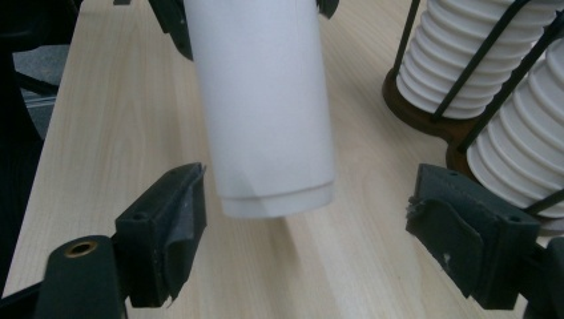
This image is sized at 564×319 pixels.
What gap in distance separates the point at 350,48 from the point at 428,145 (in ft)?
0.527

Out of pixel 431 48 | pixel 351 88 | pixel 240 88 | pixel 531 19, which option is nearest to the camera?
pixel 240 88

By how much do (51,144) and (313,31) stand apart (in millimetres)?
234

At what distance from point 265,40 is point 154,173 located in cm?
15.6

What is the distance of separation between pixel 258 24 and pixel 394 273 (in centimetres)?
17.0

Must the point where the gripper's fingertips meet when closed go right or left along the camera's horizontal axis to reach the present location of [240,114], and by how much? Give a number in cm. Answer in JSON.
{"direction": "left", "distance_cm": 2.6}

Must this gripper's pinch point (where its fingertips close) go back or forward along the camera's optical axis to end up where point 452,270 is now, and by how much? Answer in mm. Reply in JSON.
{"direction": "back", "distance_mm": 40}

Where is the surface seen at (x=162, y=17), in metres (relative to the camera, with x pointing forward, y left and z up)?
(0.140, 0.058, 0.069)

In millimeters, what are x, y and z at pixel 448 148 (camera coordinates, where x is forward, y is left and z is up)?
(252, -147, 10)

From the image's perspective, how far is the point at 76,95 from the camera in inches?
10.74

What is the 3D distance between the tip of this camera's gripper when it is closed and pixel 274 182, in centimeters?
1.5

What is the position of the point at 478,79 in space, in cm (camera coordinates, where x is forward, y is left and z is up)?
(22.8, -15.6, 6.4)

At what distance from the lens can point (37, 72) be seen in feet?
4.260

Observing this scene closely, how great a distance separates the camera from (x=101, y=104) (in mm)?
266

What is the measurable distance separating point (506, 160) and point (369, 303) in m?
0.136

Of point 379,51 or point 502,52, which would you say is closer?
point 502,52

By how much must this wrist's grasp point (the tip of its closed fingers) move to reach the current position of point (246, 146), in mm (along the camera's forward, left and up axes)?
(8, 23, 12)

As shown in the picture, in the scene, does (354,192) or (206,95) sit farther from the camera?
(354,192)

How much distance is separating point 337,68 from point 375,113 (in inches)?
3.05

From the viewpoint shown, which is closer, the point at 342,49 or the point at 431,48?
the point at 431,48

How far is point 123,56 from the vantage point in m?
0.314

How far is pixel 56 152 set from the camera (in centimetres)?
23.0

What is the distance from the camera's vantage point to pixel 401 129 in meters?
0.271

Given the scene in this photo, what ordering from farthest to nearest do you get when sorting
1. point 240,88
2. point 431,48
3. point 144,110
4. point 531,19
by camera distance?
point 144,110
point 431,48
point 531,19
point 240,88

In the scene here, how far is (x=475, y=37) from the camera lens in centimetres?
20.5

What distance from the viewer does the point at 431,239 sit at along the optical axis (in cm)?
7.8

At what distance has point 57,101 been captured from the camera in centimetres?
26.6
